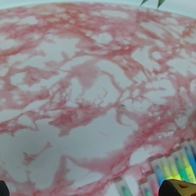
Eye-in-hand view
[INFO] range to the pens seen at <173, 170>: 25.6 cm.
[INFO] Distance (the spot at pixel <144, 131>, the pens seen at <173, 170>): 8.7 cm.
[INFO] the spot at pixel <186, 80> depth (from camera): 38.6 cm.
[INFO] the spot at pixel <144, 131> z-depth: 29.4 cm.
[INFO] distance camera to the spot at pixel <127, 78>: 34.5 cm.
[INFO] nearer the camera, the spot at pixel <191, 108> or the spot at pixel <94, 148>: The spot at pixel <94, 148>.
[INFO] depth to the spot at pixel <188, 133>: 31.2 cm.
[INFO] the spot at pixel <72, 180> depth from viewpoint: 22.9 cm.
